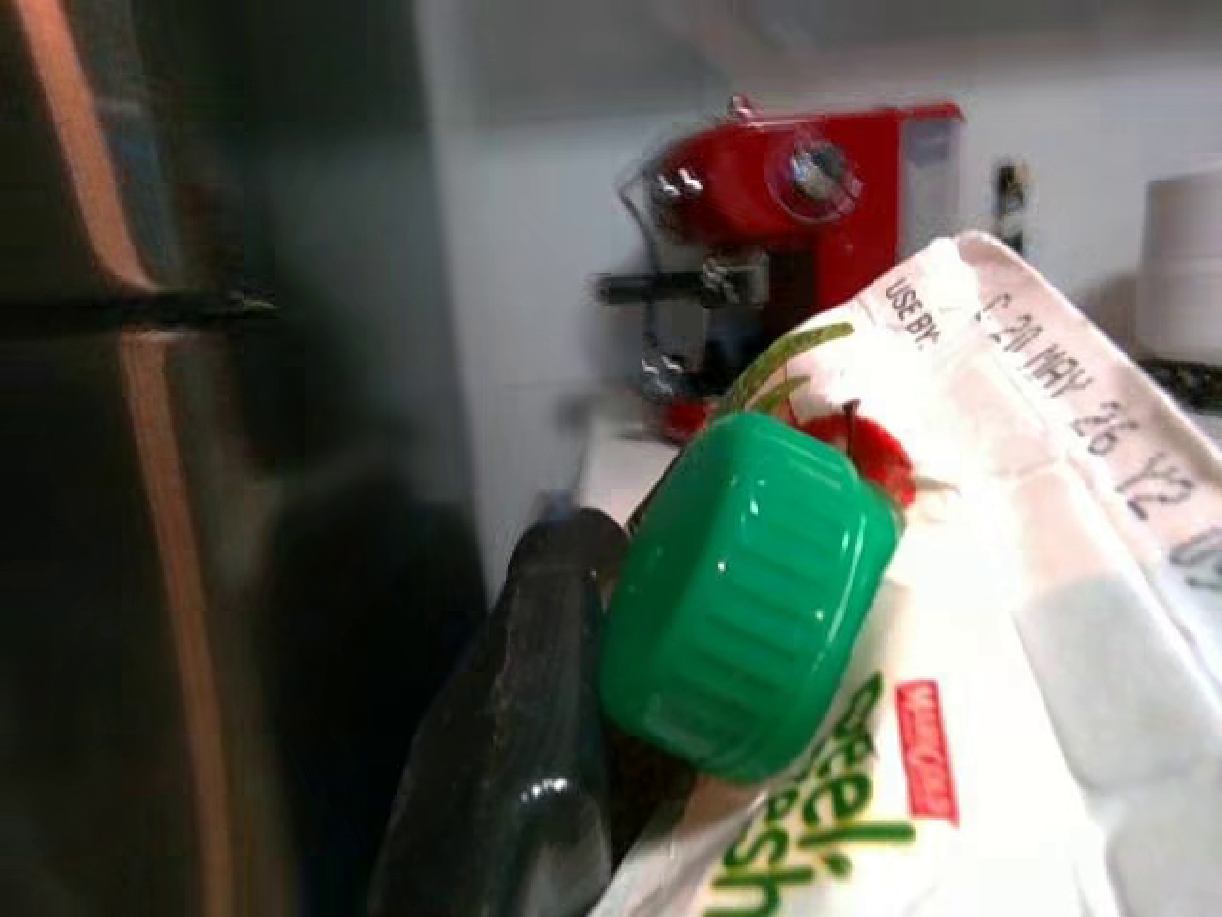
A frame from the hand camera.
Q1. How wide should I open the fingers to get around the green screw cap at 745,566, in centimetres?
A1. 2.1 centimetres

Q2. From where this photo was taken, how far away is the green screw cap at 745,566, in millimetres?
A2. 61 millimetres

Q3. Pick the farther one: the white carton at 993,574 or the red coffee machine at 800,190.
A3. the red coffee machine

